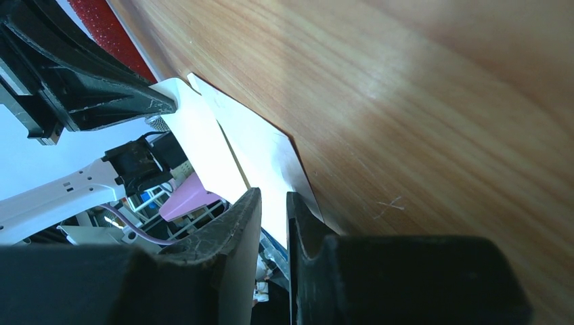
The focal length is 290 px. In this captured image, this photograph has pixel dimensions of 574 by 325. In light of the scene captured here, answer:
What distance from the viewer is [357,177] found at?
0.08m

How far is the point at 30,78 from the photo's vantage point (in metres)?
0.20

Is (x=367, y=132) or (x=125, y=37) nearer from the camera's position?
(x=367, y=132)

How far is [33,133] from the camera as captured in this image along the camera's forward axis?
0.22 meters

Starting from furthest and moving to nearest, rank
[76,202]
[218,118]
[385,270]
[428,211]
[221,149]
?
[76,202], [221,149], [218,118], [428,211], [385,270]

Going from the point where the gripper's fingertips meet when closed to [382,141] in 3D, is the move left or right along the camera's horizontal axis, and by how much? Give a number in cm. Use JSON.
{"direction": "right", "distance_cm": 2.6}

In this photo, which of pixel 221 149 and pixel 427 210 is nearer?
pixel 427 210

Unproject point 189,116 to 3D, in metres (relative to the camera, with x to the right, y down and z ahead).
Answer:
(-0.084, -0.040, 0.257)

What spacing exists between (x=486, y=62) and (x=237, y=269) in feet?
0.27

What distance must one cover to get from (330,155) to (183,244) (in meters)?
0.05

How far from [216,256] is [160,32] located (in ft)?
0.58

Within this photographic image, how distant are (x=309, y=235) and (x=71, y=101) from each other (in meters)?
0.24

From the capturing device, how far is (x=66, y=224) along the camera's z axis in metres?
0.82

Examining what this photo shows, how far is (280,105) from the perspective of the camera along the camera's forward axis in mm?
95

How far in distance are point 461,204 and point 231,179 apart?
0.790 feet

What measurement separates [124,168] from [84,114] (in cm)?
26.1

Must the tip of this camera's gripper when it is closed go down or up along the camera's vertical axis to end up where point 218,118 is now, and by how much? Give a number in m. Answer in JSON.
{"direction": "up", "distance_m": 0.047}

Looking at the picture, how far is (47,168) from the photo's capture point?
725 millimetres

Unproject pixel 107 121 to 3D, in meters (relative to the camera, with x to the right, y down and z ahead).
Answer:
(-0.155, -0.034, 0.253)

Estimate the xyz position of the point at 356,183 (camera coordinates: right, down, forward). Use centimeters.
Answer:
(2.1, 0.7, 8.3)

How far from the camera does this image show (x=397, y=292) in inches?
1.19

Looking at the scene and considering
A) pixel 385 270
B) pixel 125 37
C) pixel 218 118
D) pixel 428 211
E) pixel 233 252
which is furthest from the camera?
pixel 125 37

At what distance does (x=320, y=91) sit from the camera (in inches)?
2.70

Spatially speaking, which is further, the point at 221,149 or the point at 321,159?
the point at 221,149

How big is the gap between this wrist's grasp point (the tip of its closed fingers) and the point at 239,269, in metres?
0.06

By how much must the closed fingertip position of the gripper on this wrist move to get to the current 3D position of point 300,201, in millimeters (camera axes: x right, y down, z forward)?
(13, 0, -22)

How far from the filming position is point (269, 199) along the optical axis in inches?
8.52
